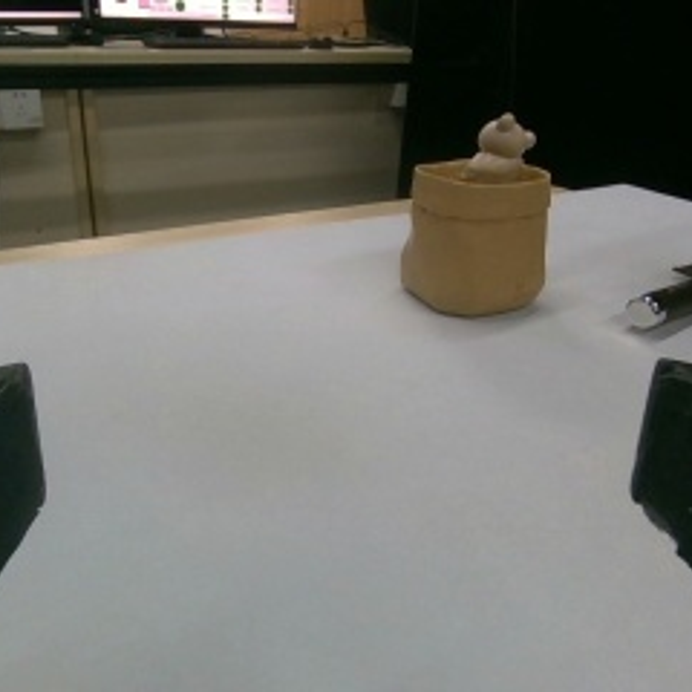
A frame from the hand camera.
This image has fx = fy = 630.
Question: Is the tan cup's width bigger than 5 in?
A) No B) Yes
Answer: A

